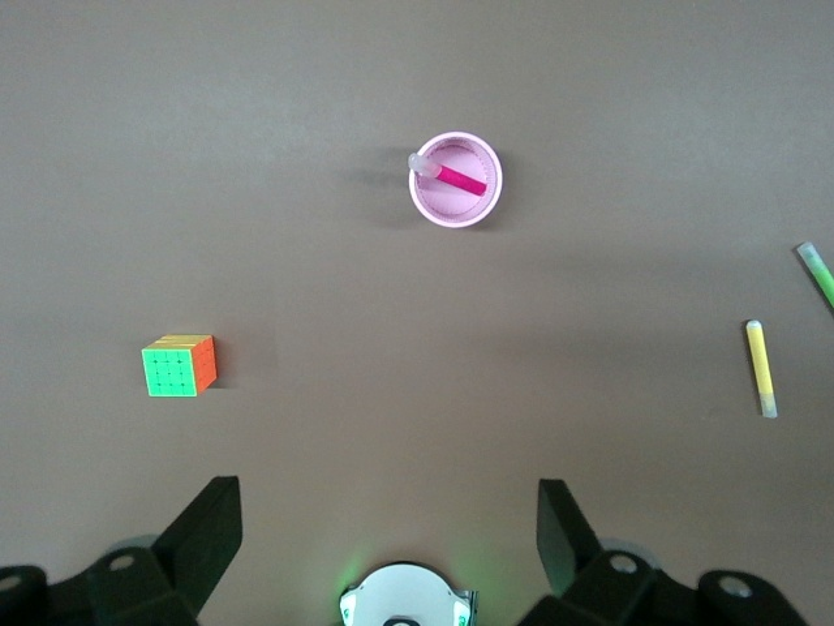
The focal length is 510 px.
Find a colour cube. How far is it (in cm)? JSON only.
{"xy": [180, 368], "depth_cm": 58.5}
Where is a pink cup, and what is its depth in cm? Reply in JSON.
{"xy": [447, 205], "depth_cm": 58.1}
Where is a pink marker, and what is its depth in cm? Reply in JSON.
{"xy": [424, 166], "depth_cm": 47.4}
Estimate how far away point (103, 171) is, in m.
0.586
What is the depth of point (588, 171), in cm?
56.9
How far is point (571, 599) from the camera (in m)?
0.089
